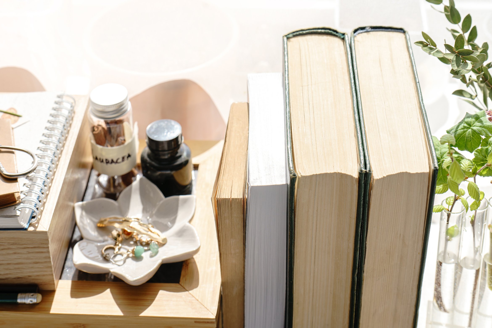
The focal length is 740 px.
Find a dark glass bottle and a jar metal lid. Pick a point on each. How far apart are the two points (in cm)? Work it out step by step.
Dark glass bottle: pixel (167, 159), depth ≈ 73.6 cm
Jar metal lid: pixel (109, 101), depth ≈ 70.9 cm
Difference in the image plane ≈ 7.7 cm
Depth difference = 73.6 - 70.9 = 2.7 cm
Straight-line distance = √(difference in the image plane² + depth difference²) = √(7.7² + 2.7²) = 8.2 cm
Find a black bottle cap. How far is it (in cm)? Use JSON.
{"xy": [164, 135], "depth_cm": 72.0}
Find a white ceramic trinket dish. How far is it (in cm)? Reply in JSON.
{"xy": [149, 213], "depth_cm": 75.1}
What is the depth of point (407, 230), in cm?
61.0
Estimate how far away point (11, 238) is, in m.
0.640
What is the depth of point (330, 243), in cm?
61.8
